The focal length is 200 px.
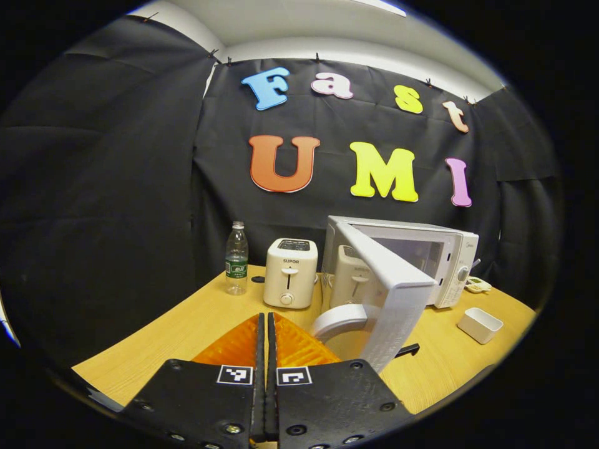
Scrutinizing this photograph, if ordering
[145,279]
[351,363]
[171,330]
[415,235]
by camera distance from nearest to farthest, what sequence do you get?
[351,363]
[171,330]
[415,235]
[145,279]

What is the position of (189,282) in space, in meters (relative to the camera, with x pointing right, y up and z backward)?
(-0.480, -0.297, -0.752)

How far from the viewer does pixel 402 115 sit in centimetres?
78.6

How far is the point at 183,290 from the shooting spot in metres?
0.721

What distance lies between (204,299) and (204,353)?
0.403 meters

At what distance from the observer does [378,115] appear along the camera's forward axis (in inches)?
31.34

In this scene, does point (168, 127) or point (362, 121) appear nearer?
point (168, 127)

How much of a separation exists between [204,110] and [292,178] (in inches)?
22.42

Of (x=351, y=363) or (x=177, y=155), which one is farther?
(x=177, y=155)

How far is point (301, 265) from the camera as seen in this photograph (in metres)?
0.426

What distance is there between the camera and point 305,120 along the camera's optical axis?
80.5 centimetres

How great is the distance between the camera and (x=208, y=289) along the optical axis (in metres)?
0.476

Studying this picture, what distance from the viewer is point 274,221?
808 millimetres

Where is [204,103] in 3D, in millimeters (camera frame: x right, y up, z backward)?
(-429, 668, -711)

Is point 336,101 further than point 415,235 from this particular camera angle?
Yes

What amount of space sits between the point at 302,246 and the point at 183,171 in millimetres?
584

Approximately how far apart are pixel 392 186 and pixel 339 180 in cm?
25.1

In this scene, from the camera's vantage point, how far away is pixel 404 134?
79.5 cm

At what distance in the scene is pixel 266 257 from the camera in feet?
2.664

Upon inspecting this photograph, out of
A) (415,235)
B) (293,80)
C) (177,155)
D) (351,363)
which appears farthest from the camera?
(293,80)

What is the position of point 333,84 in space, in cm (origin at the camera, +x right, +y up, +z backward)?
(21.3, 82.9, -79.3)

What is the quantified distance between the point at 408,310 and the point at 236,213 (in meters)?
0.770

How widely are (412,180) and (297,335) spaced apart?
924 millimetres
